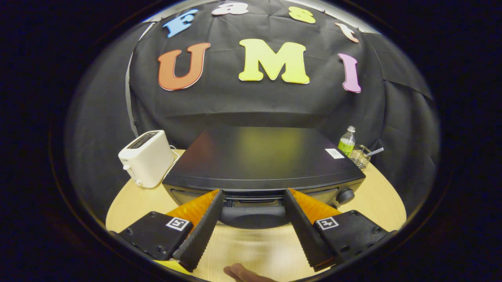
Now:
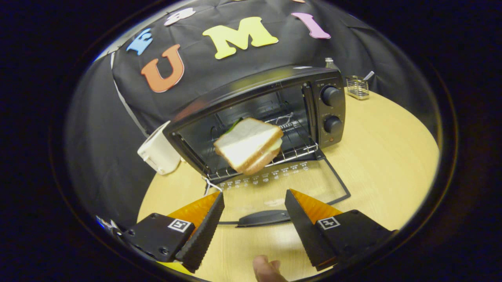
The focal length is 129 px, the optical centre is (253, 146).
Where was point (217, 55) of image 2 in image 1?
[241, 75]
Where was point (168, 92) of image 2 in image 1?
[173, 93]
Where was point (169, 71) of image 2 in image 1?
[185, 71]
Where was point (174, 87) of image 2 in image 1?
[182, 90]
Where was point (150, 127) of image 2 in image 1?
[140, 119]
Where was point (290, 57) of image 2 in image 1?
[311, 106]
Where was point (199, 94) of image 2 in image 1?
[203, 110]
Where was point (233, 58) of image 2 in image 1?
[256, 85]
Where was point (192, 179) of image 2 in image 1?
hidden
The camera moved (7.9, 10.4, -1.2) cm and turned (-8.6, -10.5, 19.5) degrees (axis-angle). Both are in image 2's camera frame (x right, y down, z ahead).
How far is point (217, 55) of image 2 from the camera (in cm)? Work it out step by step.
Same point in image 1: (241, 75)
Lens distortion: too large to triangulate
Depth by eye ≈ 45.3 cm
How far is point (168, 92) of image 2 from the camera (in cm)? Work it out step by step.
Same point in image 1: (173, 93)
Lens distortion: too large to triangulate
Depth by eye ≈ 52.6 cm
